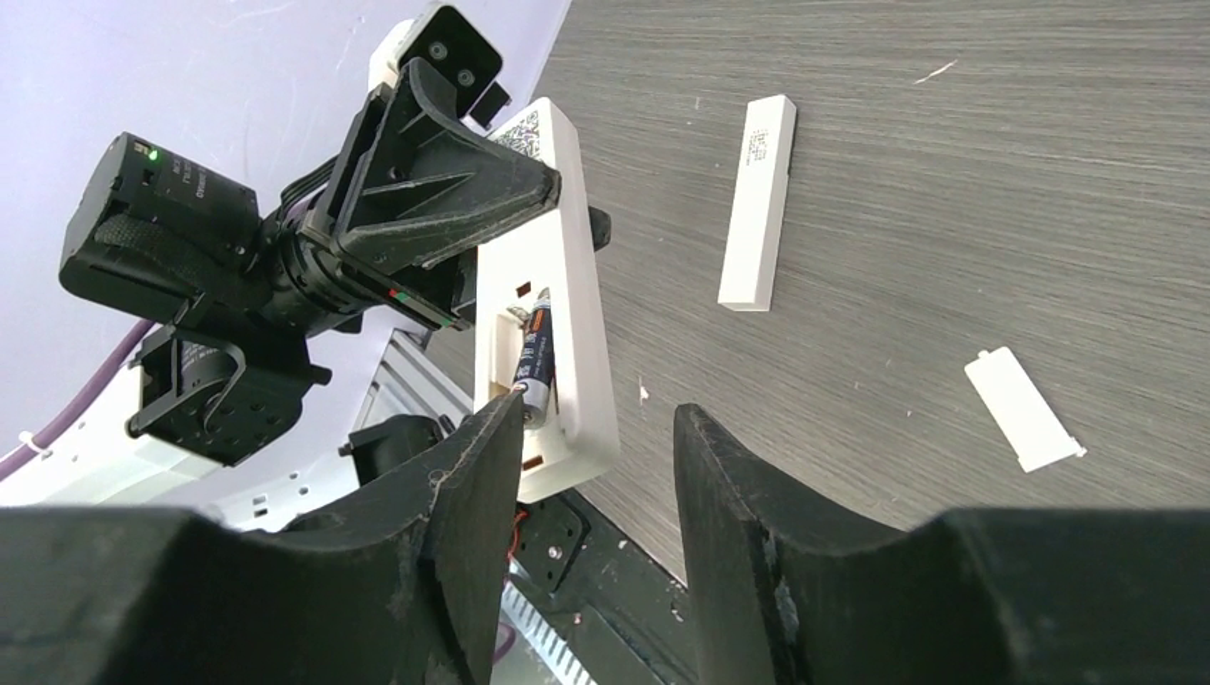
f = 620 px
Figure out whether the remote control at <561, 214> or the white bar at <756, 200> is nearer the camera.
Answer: Looks like the remote control.
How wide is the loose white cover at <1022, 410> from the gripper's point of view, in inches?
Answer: 1.0 in wide.
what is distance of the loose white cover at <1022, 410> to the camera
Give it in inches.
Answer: It's about 12.4 in away.
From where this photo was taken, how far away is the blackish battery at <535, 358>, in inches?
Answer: 6.5 in.
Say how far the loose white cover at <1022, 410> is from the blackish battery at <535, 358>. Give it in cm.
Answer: That's roughly 27.7 cm.
